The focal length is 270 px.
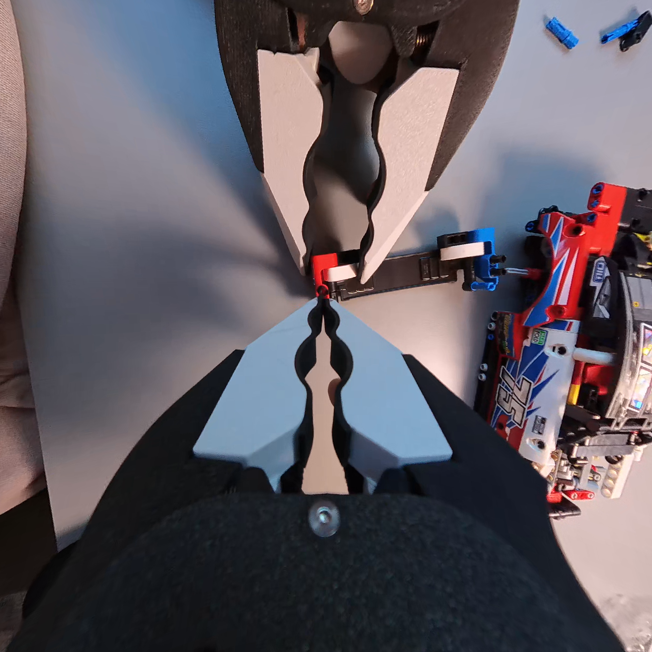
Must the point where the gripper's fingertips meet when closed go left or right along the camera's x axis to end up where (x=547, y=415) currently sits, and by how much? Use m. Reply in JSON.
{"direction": "right", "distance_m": 0.144}

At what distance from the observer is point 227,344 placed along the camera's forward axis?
0.584ft

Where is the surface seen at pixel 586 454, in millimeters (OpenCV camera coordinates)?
(172, 84, 180)

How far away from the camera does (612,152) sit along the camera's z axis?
0.674 feet

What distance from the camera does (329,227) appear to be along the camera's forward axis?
17.8cm

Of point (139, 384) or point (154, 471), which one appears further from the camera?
point (139, 384)

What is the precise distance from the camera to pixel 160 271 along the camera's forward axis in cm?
16.4

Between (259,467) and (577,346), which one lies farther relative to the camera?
(577,346)

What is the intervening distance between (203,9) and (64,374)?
21.9 cm

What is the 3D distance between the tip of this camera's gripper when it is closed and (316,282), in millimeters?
15

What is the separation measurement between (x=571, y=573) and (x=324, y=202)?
0.594 ft

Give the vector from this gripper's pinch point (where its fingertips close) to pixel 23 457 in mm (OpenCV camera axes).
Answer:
(-189, 96, 18)

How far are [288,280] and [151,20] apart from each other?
15.1 centimetres

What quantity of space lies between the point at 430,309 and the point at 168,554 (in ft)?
0.63

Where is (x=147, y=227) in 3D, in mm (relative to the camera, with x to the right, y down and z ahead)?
(-104, -58, 159)

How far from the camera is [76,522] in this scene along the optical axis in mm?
178

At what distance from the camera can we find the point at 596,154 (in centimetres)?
20.3

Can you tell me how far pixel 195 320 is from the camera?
0.565 ft

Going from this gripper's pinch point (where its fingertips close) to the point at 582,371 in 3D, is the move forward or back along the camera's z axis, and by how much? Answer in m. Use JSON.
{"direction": "forward", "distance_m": 0.047}

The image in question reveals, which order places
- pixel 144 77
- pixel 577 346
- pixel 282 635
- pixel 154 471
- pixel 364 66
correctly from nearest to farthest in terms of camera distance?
1. pixel 282 635
2. pixel 154 471
3. pixel 364 66
4. pixel 144 77
5. pixel 577 346

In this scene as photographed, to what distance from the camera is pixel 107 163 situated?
0.493 ft

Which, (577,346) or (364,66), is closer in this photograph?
(364,66)

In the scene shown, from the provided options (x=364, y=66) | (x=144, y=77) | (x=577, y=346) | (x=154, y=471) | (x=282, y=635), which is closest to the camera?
(x=282, y=635)

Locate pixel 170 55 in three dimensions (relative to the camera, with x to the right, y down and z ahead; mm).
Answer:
(-84, -146, 148)

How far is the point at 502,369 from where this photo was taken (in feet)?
0.67

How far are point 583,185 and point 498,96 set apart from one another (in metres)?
0.09

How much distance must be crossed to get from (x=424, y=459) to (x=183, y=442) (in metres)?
0.06
